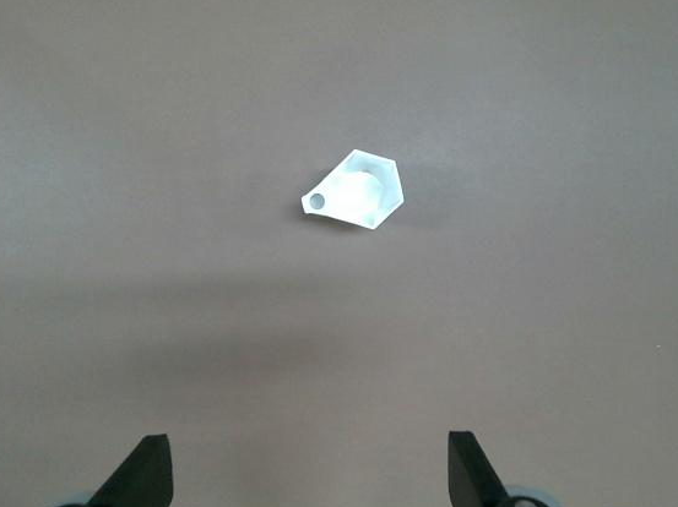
Query: Are the camera and the spot at (421,330) less than 50 cm apart?
Result: no
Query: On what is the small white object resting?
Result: On a plain greyish-brown surface.
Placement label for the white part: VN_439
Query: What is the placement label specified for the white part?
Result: The placement label specified for the white part is VN_439.
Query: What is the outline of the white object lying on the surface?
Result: The white object has an angular, five-sided outline that narrows towards one end.
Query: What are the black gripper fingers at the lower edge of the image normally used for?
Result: They are normally used for grasping and holding objects.
Query: What's the camera's distance to the spot at (464,321) (centimeters)?
Result: 62.9 cm or so.
